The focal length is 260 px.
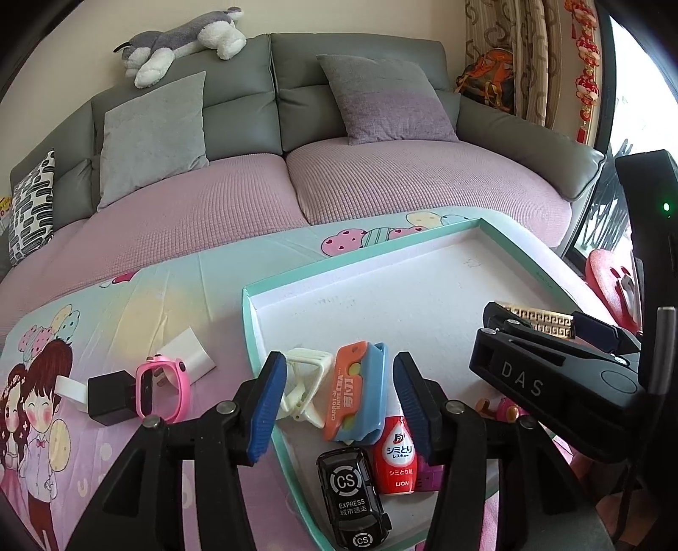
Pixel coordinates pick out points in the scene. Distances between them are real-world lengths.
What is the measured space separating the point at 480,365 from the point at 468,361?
0.106 meters

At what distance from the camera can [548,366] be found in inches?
2.56

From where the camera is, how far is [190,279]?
0.908 ft

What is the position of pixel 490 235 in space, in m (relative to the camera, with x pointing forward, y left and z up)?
(0.276, -0.189, 0.070)

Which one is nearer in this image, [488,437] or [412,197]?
[488,437]

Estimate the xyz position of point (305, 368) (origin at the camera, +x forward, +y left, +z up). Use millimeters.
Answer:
(172, 22, -53)

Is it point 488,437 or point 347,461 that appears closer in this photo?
point 488,437

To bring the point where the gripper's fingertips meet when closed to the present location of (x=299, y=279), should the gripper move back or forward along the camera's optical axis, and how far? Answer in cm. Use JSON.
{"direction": "forward", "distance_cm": 10.9}

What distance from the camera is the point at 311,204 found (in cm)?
46.1

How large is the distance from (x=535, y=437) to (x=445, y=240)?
257 millimetres

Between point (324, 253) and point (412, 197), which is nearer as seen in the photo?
point (324, 253)

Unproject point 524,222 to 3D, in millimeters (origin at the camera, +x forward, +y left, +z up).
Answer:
(486, -443, 164)

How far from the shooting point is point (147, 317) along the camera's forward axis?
9.29 inches

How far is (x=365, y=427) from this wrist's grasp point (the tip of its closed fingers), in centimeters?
4.6

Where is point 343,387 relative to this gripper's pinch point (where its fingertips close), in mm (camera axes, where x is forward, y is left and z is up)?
(29, -4, -27)

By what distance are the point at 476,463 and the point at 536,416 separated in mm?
38

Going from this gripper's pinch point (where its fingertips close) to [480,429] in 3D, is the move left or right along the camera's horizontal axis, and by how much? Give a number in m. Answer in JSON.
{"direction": "right", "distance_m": 0.044}

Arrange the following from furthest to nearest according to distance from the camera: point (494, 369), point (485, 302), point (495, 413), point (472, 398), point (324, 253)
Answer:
point (324, 253)
point (485, 302)
point (472, 398)
point (495, 413)
point (494, 369)

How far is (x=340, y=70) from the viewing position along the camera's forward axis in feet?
1.999

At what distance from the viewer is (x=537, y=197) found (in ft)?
1.626

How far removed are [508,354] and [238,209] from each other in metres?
0.448

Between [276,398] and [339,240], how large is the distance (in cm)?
24.4

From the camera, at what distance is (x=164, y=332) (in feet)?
0.734

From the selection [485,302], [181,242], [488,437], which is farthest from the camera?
[181,242]

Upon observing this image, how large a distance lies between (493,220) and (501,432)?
38.8cm

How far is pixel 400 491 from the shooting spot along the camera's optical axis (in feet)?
0.376

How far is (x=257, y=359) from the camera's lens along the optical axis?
179 mm
